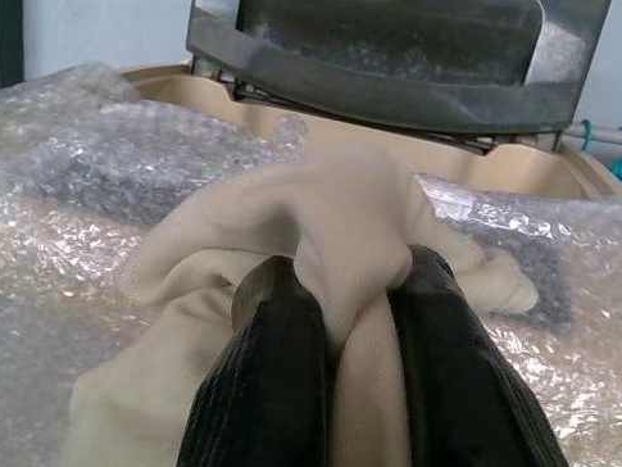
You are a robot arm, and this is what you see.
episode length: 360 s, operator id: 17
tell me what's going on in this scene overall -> two black gripper fingers are holding a bunched-up piece of cream cloth. there's shiny clear plastic that looks like bubble wrap spread out underneath. behind it is a tan, bin-like object with a dark grey panel standing up at the back.
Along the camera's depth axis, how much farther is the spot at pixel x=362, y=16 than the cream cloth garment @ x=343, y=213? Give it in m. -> 0.46 meters.
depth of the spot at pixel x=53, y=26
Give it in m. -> 0.71 meters.
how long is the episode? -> the episode is 360 seconds long.
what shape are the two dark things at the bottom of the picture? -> long and tapered, narrower at the top
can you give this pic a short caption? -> gripper pinching soft fabric over bubble wrap
